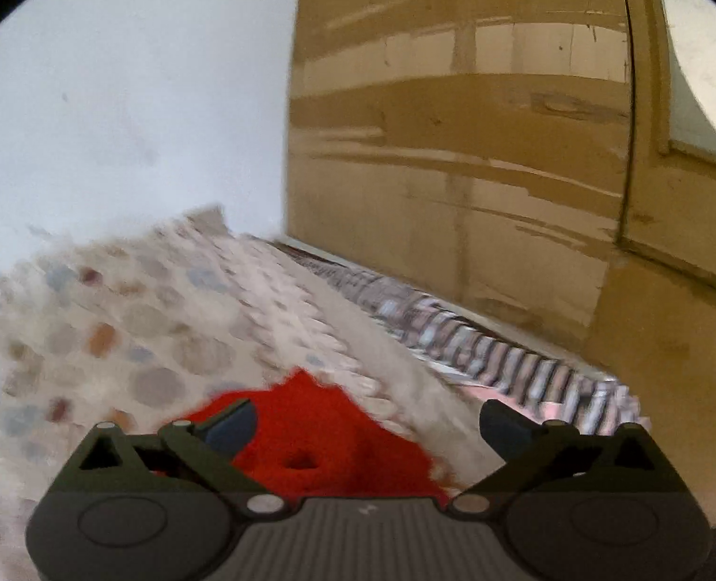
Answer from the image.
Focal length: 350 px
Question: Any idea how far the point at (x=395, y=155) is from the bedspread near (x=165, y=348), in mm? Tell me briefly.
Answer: Looks like 829 millimetres.

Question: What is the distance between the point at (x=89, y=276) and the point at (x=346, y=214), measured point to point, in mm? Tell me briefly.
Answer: I'd say 896 millimetres.

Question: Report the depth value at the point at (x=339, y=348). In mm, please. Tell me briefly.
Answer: 505 millimetres from the camera.

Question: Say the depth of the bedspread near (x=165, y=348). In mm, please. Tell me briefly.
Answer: Depth: 450 millimetres.

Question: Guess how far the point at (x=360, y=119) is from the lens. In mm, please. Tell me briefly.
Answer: Around 1075 millimetres.

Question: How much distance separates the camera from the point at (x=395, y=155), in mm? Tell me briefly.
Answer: Estimated at 999 millimetres.

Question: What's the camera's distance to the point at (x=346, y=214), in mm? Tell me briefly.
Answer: I'd estimate 1238 millimetres.

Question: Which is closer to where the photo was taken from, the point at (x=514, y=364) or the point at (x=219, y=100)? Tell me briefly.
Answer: The point at (x=514, y=364).

